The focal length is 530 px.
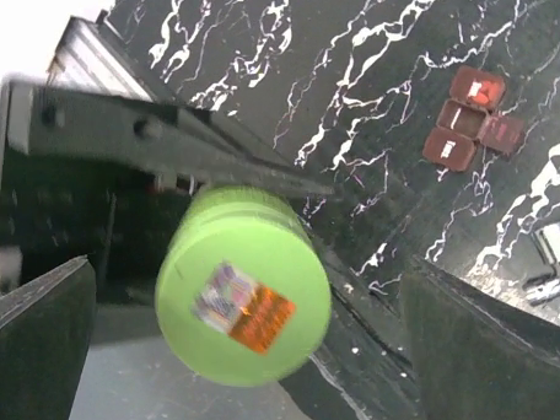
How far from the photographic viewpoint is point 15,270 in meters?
0.20

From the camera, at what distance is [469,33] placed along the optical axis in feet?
1.58

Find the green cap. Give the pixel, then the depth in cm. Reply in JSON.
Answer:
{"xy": [242, 284], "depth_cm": 14.9}

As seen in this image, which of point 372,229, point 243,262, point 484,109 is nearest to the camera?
point 243,262

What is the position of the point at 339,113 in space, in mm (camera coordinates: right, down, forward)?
(61, -100, 551)

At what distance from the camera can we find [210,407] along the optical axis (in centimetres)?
64.6

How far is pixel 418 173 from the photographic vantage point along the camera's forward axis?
0.51 metres

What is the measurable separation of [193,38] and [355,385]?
0.45 meters

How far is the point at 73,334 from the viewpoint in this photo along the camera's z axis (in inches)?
4.98

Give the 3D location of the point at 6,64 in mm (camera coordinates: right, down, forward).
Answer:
(-397, -212, 747)

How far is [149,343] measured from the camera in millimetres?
698

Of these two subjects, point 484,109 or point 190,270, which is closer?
point 190,270

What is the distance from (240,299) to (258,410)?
502mm

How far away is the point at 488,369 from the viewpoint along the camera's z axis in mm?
95

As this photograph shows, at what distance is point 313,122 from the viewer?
1.862 feet

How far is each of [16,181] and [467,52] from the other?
0.42 m

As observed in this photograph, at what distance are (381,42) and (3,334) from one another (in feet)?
1.63

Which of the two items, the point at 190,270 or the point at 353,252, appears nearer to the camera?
the point at 190,270
